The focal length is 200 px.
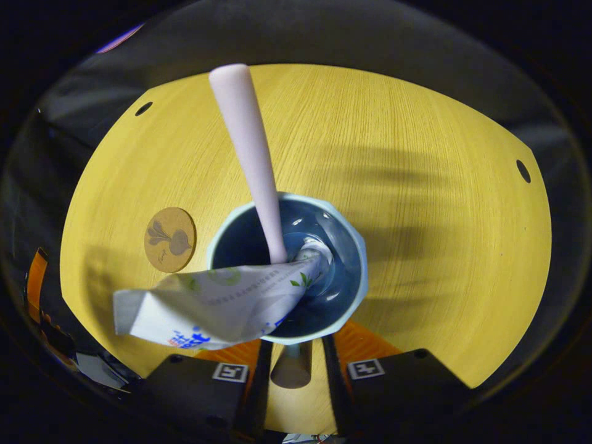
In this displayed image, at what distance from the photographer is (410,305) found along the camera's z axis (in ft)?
0.529

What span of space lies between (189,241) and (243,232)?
0.132 m

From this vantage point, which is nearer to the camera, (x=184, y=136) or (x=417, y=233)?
(x=417, y=233)

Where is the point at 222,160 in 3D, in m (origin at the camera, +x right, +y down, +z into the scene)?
(-0.091, -0.086, 0.222)

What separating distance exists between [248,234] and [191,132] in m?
0.243

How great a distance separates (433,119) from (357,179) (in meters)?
0.197

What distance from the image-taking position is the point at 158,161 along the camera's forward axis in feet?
0.773

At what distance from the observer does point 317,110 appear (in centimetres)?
22.8

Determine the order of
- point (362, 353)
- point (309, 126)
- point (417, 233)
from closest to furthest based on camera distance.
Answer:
point (362, 353) < point (417, 233) < point (309, 126)

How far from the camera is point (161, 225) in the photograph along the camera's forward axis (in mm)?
210

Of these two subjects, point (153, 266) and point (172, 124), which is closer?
point (153, 266)

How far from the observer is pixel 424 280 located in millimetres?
166

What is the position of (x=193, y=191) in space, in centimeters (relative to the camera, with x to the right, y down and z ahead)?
(-12.5, -4.3, 21.6)

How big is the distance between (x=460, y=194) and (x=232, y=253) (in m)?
0.260

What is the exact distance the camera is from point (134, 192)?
228 mm

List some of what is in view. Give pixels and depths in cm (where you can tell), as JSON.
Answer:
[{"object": "toothbrush", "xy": [252, 154], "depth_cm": 5.5}, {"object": "coaster", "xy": [170, 239], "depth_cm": 20.4}, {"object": "table", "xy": [425, 185], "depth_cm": 18.9}, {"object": "toothpaste", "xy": [209, 305]}]

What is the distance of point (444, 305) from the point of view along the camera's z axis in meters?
0.152

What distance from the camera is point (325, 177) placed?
0.203m
